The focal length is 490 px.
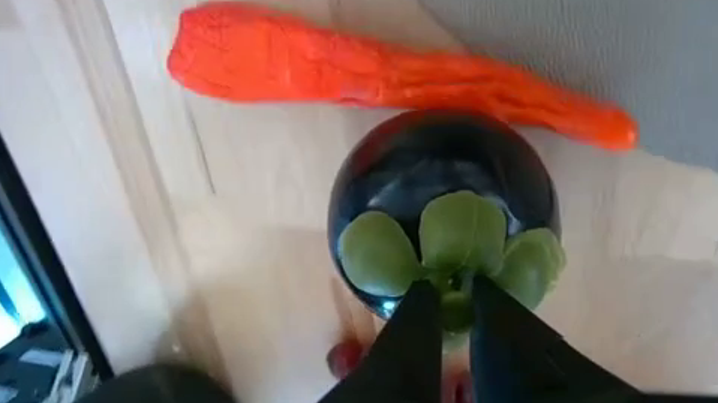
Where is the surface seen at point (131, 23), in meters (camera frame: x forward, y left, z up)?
(0.203, 0.091, 0.071)

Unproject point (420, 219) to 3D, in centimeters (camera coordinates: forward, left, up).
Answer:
(11.5, -1.5, -0.4)

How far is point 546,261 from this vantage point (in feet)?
0.372

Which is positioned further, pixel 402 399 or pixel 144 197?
pixel 144 197

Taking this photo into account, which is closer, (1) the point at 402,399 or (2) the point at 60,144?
(1) the point at 402,399

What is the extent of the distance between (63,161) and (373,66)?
7.40 inches

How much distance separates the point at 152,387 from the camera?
0.259 m

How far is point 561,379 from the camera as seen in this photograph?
2.29 inches

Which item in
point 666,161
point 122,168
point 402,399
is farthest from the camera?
point 122,168

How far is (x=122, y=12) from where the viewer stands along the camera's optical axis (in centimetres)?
20.3

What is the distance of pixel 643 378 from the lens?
18.2 cm

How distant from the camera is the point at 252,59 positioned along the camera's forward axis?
15.6cm

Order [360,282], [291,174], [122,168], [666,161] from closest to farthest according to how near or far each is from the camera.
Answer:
[360,282]
[666,161]
[291,174]
[122,168]

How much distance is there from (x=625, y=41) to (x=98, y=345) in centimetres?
33.0

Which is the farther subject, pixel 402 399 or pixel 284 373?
pixel 284 373

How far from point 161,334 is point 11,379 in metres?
0.273

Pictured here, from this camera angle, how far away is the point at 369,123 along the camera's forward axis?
180 mm

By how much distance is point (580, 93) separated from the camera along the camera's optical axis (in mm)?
146

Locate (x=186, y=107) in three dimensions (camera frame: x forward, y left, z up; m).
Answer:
(0.211, 0.072, 0.039)

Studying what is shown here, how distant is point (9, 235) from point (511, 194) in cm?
28.9

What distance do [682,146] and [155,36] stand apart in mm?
196

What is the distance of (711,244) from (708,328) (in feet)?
0.117

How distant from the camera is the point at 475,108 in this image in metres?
0.144
